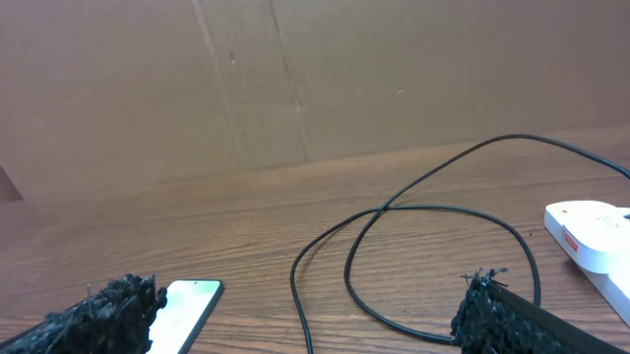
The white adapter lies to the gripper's right.
